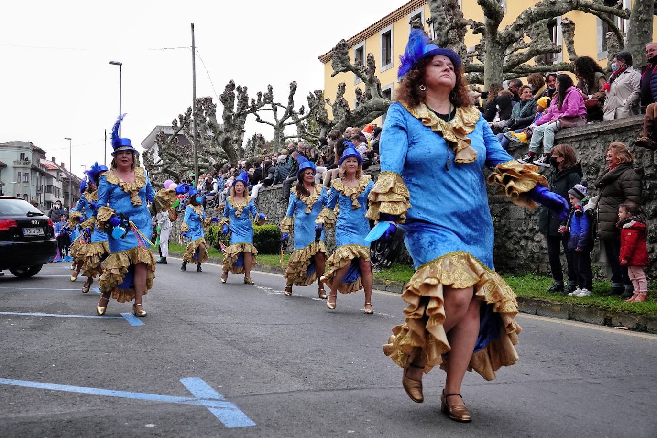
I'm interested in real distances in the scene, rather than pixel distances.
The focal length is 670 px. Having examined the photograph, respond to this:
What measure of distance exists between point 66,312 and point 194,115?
24.0m

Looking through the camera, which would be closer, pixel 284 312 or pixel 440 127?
pixel 440 127

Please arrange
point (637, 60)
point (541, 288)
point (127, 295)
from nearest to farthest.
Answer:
point (127, 295) → point (541, 288) → point (637, 60)

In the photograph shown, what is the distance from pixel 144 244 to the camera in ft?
25.9

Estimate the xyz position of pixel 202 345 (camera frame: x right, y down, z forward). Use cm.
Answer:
(-112, 112, 596)

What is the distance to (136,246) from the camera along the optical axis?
7816 mm

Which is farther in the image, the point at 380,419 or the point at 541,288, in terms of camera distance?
the point at 541,288

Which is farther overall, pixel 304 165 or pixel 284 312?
pixel 304 165

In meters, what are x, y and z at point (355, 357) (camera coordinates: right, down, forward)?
(0.23, 1.14, 5.52)

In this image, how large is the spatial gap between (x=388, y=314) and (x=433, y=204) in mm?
4818

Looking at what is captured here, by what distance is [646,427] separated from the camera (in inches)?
144

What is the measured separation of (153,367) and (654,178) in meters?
7.44

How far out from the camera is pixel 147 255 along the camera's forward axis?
25.7 feet

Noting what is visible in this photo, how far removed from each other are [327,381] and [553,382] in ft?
5.26

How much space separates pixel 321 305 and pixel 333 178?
450 cm

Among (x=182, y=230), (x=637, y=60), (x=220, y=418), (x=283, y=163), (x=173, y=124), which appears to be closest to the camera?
(x=220, y=418)

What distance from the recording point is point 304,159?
1085cm

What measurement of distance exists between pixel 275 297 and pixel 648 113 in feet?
19.1

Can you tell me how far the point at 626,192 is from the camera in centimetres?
857

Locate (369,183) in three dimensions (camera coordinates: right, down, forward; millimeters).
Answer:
(553, -482, 9078)

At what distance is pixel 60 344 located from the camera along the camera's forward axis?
6.02 metres

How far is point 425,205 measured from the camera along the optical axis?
3.98 m

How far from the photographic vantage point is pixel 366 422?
3.63 m
